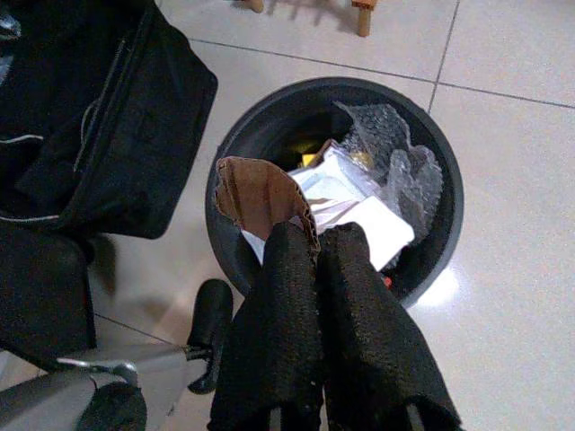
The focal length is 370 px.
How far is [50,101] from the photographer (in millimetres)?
502

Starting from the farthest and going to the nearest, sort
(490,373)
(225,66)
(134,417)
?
(225,66), (490,373), (134,417)

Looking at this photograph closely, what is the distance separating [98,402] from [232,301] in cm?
32.0

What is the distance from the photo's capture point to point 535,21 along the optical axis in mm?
570

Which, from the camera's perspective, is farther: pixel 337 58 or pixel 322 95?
pixel 337 58

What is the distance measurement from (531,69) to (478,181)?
0.646 ft

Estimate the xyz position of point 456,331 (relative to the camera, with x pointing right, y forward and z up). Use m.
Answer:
(0.253, 0.537, -0.178)

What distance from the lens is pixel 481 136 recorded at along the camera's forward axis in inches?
22.23

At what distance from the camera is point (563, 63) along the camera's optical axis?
55.5cm

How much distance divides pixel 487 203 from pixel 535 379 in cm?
25.7

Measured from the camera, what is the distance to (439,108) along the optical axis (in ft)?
1.907

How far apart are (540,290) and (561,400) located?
0.488 ft

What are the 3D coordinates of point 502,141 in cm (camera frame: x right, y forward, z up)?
(33.5, 55.8, 11.1)

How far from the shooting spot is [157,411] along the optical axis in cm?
40.2

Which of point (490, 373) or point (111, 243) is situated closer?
point (490, 373)

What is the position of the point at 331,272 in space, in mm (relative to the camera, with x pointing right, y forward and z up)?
(9, 75, -12)

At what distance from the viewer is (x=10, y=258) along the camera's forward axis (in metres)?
0.495

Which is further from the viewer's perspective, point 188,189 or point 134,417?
point 188,189

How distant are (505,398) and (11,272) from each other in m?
0.719

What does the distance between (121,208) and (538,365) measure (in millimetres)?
628

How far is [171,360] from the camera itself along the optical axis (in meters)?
0.416

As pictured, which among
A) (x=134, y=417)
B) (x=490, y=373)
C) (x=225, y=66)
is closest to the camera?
(x=134, y=417)

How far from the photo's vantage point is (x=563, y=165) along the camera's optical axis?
53.8cm
